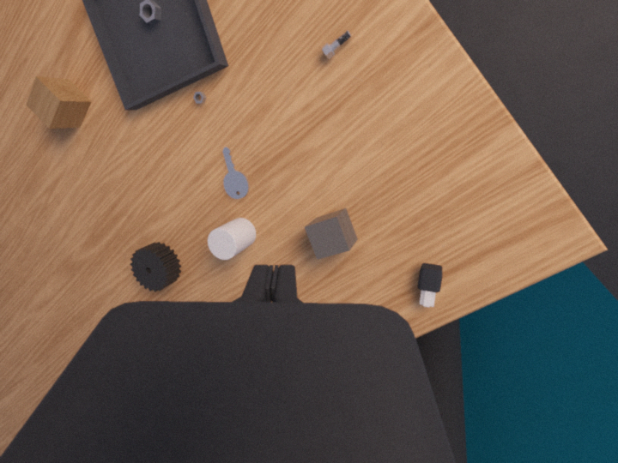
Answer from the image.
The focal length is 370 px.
### Guess how far the block at (331, 234) is from the lens.
About 300 mm.

### Guess how far pixel (293, 99) is from the lens.
About 309 mm.

### Guess how far the key at (234, 178) is from the lens.
About 347 mm.

### Guess how far the gear at (155, 266) is from the lens.
About 389 mm.

### Guess how far the tray at (156, 47) is from the lens.
About 335 mm.

### Guess how far pixel (616, 457) is from the lens.
About 421 mm.

### Which one is closer to the lens, the cylinder at (231, 238) or the bolt at (335, 45), in this image?
The bolt.

